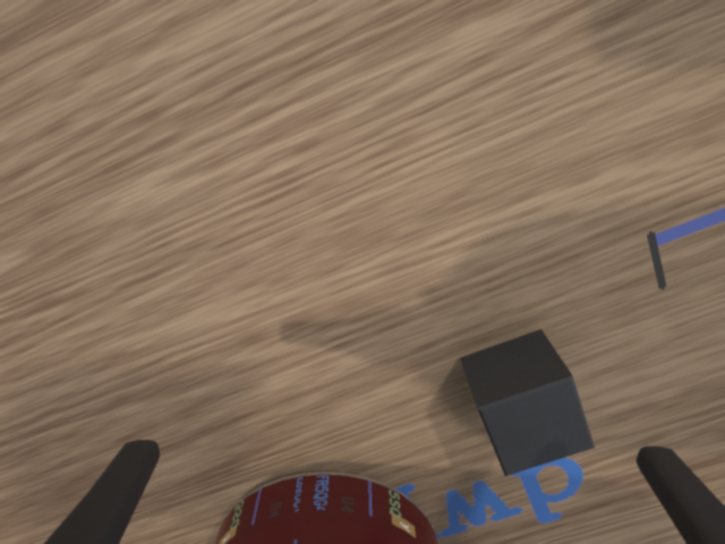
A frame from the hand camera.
1. Between pixel [198, 382] and the block at [527, 402], what's the distance?
8.1 centimetres
2. Now find how far pixel [303, 415] is from pixel [322, 541].
3.1 centimetres
3. How far does pixel [90, 448] sit from pixel [630, 396]?
14.6 centimetres
4. Camera distance of pixel [303, 415]?
13.6 centimetres
5. At what distance from the camera does pixel [322, 541] appear?
11.9 centimetres
6. Can you tell how far pixel [198, 382] is from the camera?
13.2 centimetres
7. whats closer to the camera the block at [527, 402] or pixel [90, 448]
The block at [527, 402]
8. Find the depth of pixel [630, 396].
13.5 centimetres
